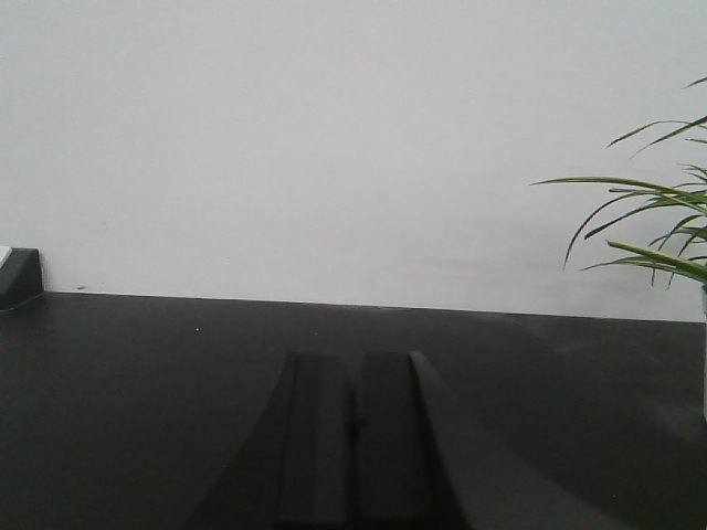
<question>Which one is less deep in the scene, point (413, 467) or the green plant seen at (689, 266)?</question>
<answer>point (413, 467)</answer>
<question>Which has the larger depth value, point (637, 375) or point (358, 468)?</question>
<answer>point (637, 375)</answer>
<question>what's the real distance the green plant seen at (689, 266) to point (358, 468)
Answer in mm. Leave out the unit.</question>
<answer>527</answer>
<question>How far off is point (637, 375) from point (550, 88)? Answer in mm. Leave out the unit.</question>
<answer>400</answer>
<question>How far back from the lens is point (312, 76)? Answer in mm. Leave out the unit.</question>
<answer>769</answer>
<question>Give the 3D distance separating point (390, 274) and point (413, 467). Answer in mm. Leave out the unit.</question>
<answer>778</answer>
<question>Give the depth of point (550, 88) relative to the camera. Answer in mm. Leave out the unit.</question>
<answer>773</answer>
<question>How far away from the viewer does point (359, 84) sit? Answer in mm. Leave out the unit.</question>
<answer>771</answer>
